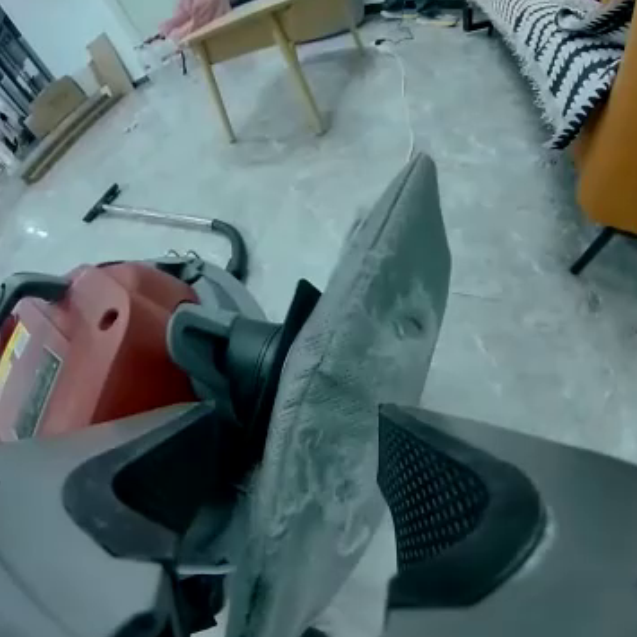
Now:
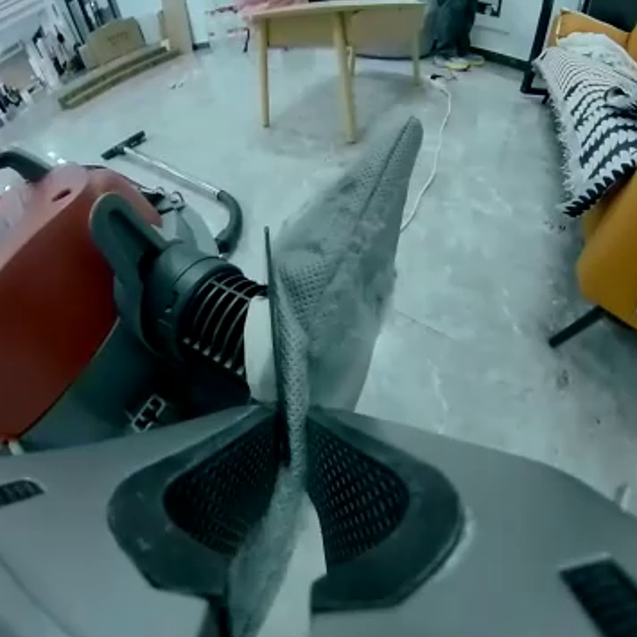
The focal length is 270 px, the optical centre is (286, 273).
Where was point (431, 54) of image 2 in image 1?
[367, 20]
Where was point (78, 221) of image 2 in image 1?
[147, 348]
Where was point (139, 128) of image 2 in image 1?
[110, 181]
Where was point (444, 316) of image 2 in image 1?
[467, 278]
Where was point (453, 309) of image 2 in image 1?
[473, 268]
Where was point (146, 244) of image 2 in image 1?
[213, 339]
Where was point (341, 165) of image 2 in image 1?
[320, 159]
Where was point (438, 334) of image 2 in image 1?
[467, 297]
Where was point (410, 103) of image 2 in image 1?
[363, 75]
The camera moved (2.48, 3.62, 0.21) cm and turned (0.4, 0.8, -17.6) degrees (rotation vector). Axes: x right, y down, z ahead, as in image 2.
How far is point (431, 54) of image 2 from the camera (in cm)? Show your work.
Match in image 1: (367, 20)
Lens distortion: too large to triangulate
Estimated depth ≈ 166.7 cm
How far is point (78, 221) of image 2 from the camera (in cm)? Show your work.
Match in image 1: (147, 348)
Lens distortion: too large to triangulate
Estimated depth ≈ 11.1 cm
